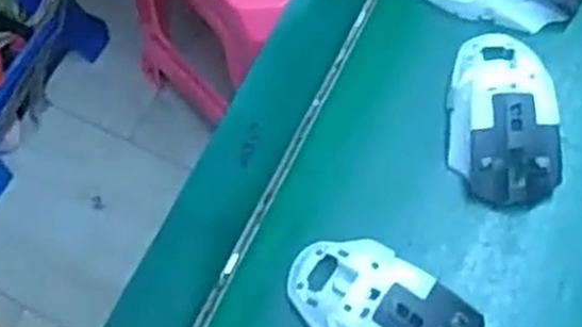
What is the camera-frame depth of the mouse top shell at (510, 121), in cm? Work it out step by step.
Edges: (504, 34), (504, 210)
True span across the line of sight ≈ 11.1 cm
Span in the image = 210 − 34 = 176 px
Focal length ≈ 840 px
Depth = focal length × true span ÷ span in the image = 840 × 11.1 ÷ 176 = 53.0 cm
